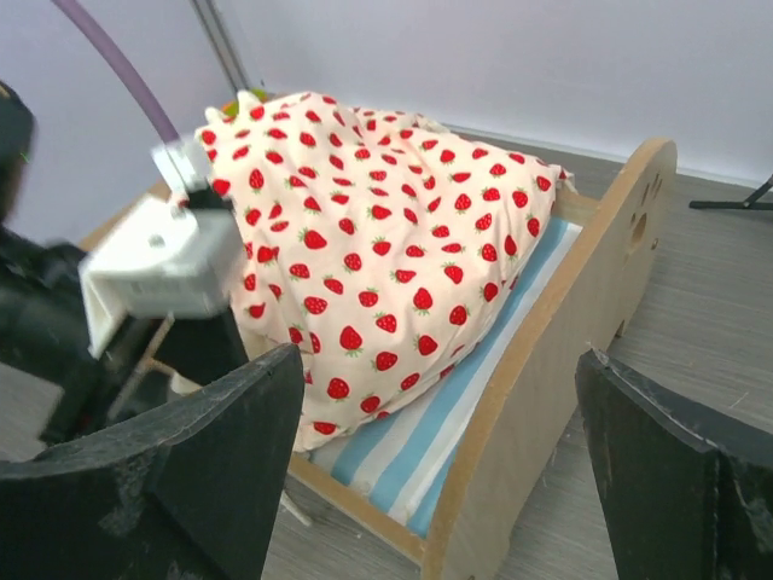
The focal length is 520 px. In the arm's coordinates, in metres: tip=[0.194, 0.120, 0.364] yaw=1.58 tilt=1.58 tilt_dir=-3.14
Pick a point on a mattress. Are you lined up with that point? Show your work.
Mattress: at (389, 462)
Where the gripper would land if lowered straight down: below the picture
Gap right in the picture ≈ -0.076 m
Gap up in the picture ≈ 0.081 m
Picture right, in the arm's axes = (cos(yaw), sin(yaw)) = (cos(1.58), sin(1.58)) = (-0.009, 1.000)
Picture up, in the arm's axes = (-sin(yaw), cos(yaw)) = (-1.000, -0.009)
Move = gap right × picture right + gap up × picture up = -0.076 × (-0.009, 1.000) + 0.081 × (-1.000, -0.009) = (-0.080, -0.077) m
Goal = tip + move = (0.194, 0.120) + (-0.080, -0.077) = (0.114, 0.043) m
Distance to move = √((-0.080)² + (-0.077)²) = 0.111 m
Lined up (within 0.02 m)? 0.111 ≥ 0.02, so no
